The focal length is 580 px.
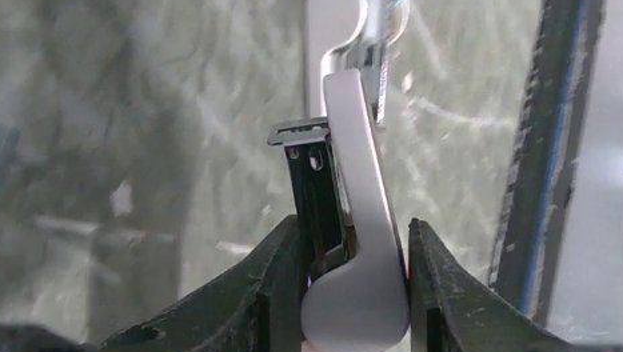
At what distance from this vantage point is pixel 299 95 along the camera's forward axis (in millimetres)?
209

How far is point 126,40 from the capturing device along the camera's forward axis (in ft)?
0.521

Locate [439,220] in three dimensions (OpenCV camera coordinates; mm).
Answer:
(68, 23, 299)

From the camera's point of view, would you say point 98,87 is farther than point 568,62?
No

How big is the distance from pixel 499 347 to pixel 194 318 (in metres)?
0.044

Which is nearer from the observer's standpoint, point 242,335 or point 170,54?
point 242,335

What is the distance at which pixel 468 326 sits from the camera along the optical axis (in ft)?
0.258

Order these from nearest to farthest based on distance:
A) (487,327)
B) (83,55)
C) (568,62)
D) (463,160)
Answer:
(487,327) → (83,55) → (463,160) → (568,62)

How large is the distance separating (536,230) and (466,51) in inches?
6.65

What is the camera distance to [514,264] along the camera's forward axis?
1.244 ft

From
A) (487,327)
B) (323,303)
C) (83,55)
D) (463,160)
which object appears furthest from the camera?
(463,160)

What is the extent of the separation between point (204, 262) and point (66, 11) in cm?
8.3

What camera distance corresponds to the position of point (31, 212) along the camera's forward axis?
5.82 inches

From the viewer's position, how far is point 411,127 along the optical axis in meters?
0.267

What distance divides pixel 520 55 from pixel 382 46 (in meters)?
0.178

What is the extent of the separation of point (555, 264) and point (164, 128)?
1.193ft

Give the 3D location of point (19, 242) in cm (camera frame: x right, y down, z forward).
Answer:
(-6.9, 1.6, 14.7)

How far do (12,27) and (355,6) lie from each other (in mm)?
100

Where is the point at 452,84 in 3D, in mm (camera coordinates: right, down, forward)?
(73, -47, 290)

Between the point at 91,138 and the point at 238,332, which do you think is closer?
the point at 238,332

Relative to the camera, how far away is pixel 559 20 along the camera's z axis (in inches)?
15.24

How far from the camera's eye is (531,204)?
391 mm

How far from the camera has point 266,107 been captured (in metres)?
0.198
